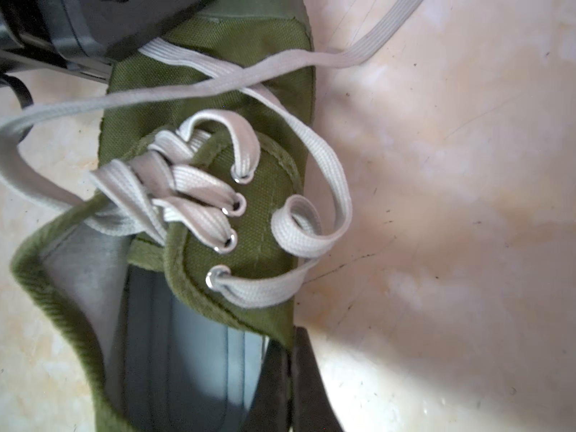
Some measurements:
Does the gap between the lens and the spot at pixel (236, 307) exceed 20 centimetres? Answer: no
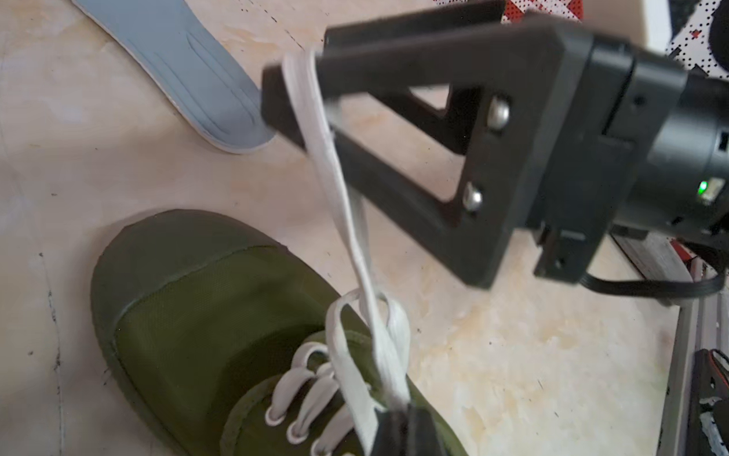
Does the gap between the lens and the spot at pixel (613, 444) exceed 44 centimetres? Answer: no
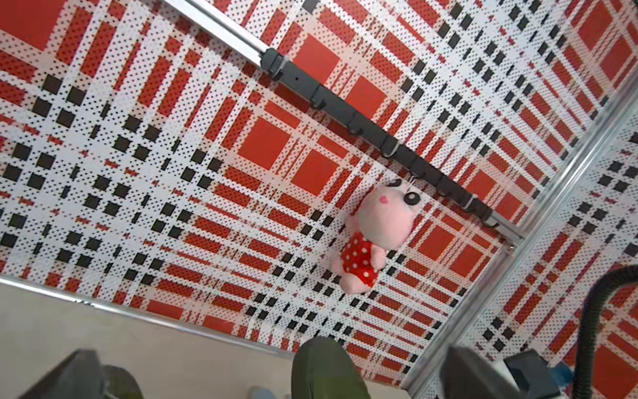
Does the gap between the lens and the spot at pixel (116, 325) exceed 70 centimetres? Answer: no
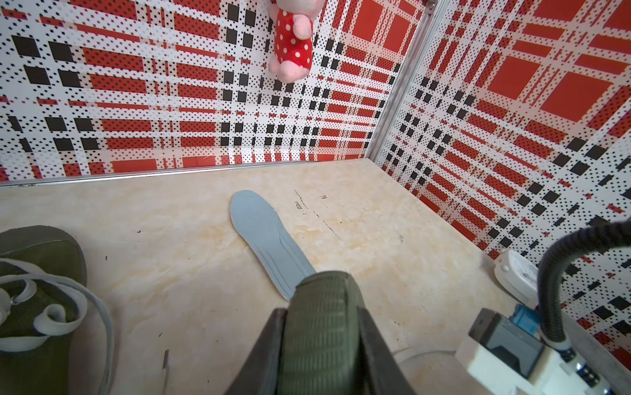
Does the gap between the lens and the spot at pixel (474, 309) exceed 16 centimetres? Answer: yes
